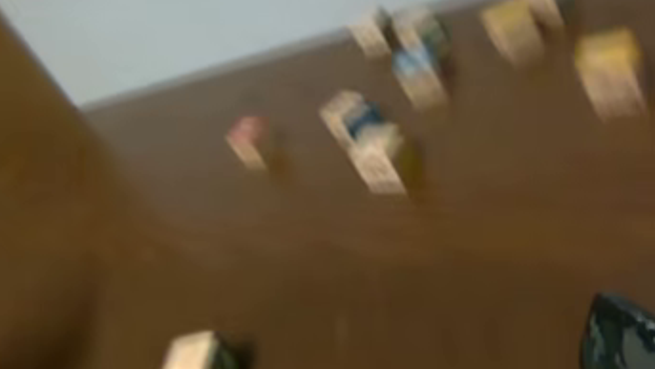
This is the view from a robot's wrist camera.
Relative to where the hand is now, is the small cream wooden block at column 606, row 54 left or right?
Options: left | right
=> right
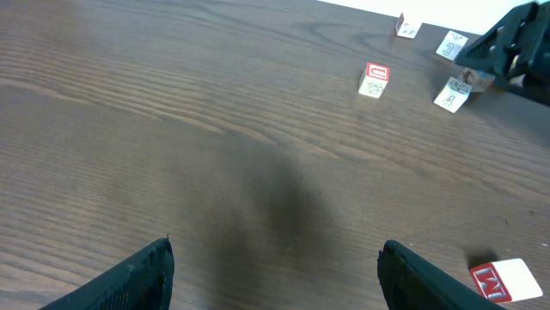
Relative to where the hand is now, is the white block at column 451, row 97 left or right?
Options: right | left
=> right
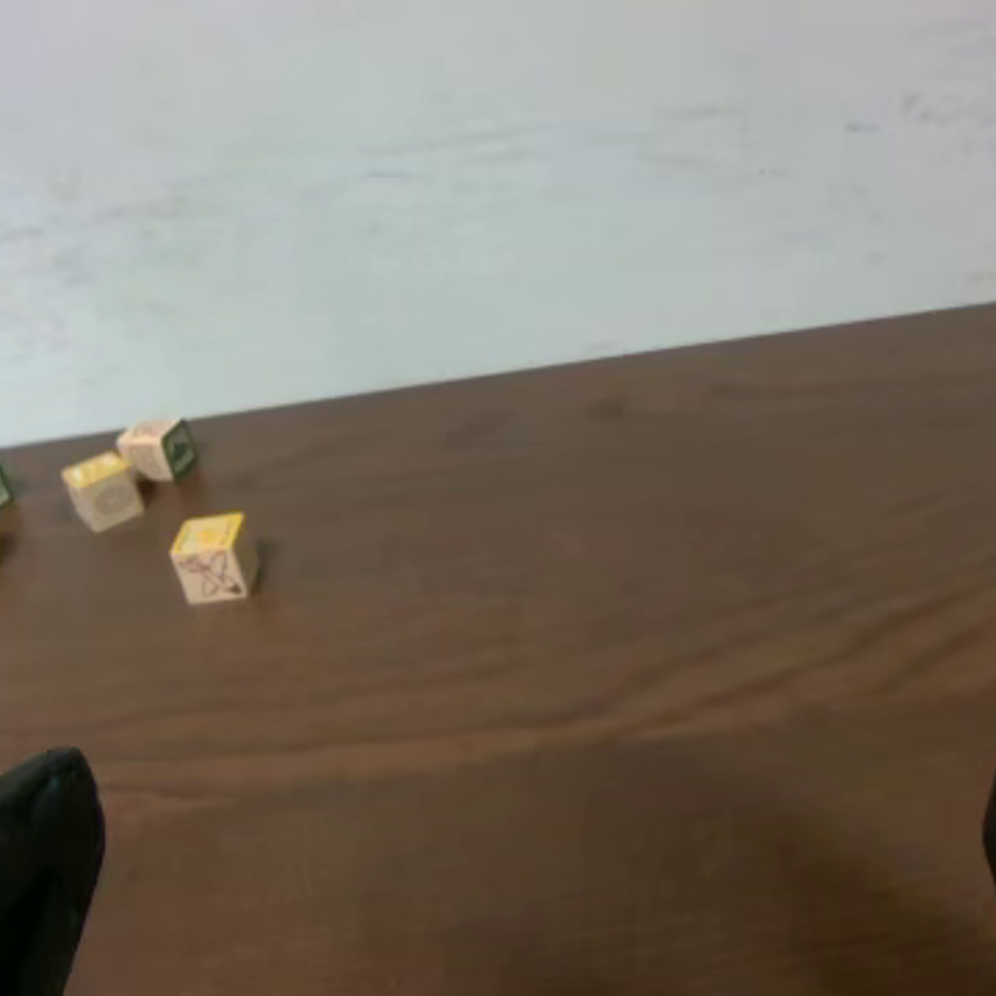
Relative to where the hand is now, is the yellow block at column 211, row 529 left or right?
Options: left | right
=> left
